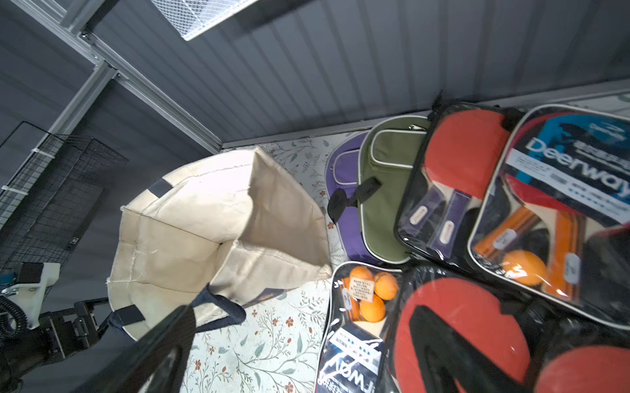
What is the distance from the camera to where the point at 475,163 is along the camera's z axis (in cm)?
35.9

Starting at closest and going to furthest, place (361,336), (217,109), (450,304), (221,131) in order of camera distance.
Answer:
(450,304) < (361,336) < (217,109) < (221,131)

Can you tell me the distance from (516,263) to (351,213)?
9.98 inches

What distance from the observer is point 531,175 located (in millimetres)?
317

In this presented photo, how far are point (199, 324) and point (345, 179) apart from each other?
1.187ft

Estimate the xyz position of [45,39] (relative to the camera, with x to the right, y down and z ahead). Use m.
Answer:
(-0.614, -0.339, 0.518)

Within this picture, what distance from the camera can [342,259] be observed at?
45.1cm

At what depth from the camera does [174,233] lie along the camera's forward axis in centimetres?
48.0

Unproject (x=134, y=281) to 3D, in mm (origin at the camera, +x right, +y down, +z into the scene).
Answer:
(-308, 147, 396)

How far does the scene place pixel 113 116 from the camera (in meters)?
0.63

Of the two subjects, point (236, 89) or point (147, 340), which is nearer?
point (147, 340)

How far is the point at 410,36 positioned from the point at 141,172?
0.78m

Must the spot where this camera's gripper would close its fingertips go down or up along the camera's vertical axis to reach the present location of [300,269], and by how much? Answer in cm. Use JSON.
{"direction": "down", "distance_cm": 6.9}

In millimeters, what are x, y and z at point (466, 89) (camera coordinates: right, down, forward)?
(315, -190, 432)

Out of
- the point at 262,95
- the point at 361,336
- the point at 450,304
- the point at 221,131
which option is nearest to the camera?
the point at 450,304

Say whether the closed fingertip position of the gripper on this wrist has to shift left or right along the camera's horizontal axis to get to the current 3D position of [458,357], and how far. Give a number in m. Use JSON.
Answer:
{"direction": "right", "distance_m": 0.046}

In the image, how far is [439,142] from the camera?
393mm

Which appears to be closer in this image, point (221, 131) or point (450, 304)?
point (450, 304)

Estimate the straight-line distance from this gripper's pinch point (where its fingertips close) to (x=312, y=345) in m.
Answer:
0.38

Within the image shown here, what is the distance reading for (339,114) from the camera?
585 mm

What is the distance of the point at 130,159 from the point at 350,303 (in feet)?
2.37

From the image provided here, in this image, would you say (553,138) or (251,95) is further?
(251,95)

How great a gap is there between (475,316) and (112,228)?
0.84 metres

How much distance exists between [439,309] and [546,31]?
405 millimetres

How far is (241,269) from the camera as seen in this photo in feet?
0.93

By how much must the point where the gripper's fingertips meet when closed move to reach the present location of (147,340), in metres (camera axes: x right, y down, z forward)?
(-0.053, -0.005, -0.022)

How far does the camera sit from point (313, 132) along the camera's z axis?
2.144ft
